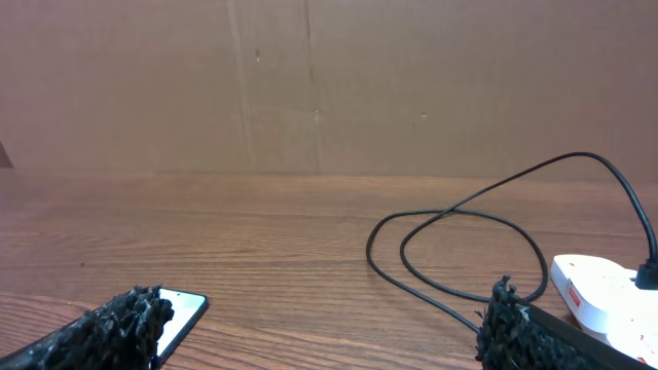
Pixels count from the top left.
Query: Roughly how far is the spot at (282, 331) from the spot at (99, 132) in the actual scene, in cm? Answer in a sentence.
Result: A straight line from the spot at (282, 331) to the spot at (99, 132) would be 68.3 cm long.
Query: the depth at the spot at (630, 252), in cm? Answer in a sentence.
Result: The camera sees the spot at (630, 252) at a depth of 38.9 cm.
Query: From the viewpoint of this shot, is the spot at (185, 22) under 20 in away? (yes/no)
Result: No
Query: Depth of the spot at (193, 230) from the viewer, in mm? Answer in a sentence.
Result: Along the camera's viewing axis, the spot at (193, 230) is 502 mm out.
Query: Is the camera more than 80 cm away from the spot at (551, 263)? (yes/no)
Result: No
